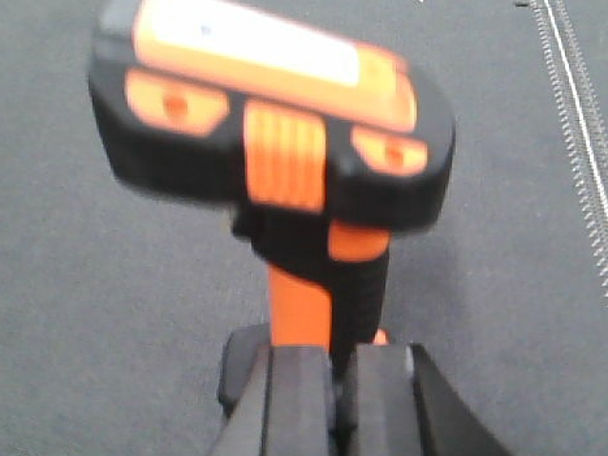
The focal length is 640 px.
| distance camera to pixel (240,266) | 35 cm |
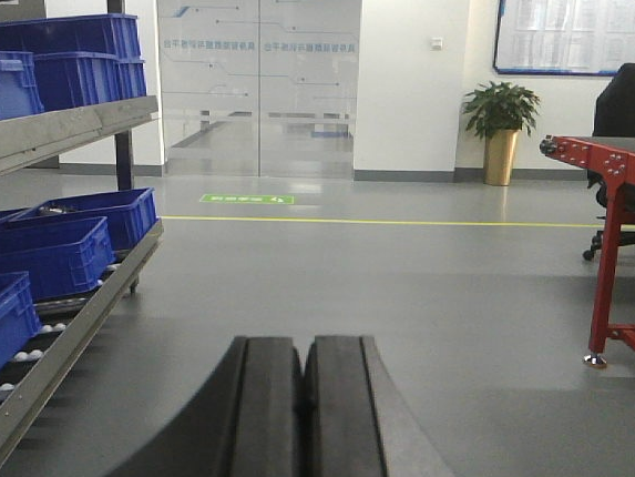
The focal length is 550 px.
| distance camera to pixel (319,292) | 253 cm |
